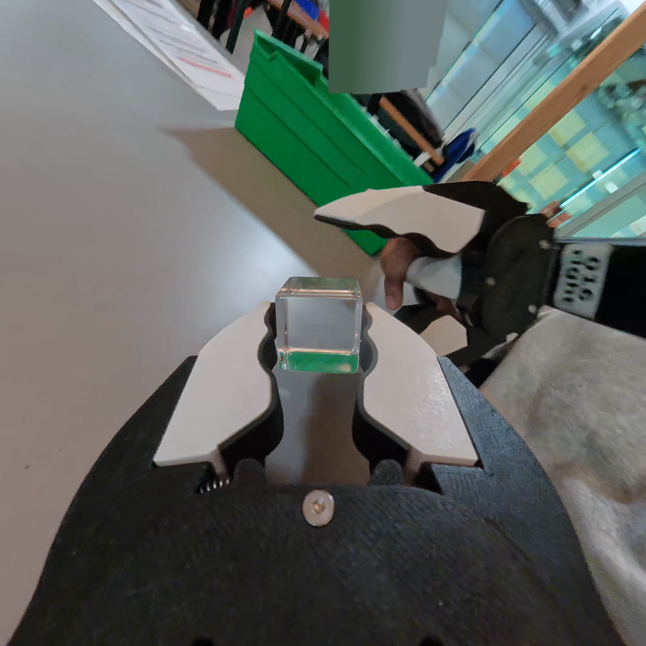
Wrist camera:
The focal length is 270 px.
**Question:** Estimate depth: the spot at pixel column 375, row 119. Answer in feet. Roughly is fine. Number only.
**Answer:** 5

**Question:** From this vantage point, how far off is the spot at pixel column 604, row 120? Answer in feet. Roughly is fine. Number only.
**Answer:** 14

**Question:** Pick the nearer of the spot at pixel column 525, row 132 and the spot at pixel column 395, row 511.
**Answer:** spot at pixel column 395, row 511

